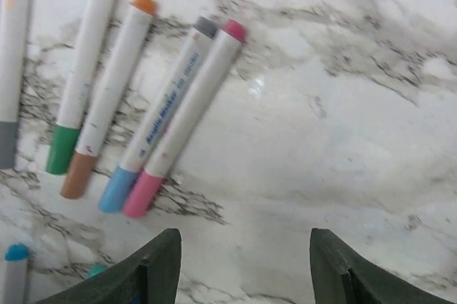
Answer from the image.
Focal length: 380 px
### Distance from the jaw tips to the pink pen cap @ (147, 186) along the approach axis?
~5.7 centimeters.

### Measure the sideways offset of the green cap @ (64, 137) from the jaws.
10.6 centimeters left.

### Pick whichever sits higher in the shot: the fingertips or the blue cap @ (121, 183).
The blue cap @ (121, 183).

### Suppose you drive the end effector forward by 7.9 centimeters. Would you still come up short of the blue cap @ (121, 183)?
Nope.

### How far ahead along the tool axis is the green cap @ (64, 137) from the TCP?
~8.1 centimeters.

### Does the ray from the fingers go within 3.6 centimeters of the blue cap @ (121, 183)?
Nope.

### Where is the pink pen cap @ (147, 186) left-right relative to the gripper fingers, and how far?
5.7 centimeters left.

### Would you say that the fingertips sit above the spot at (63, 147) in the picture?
Nope.

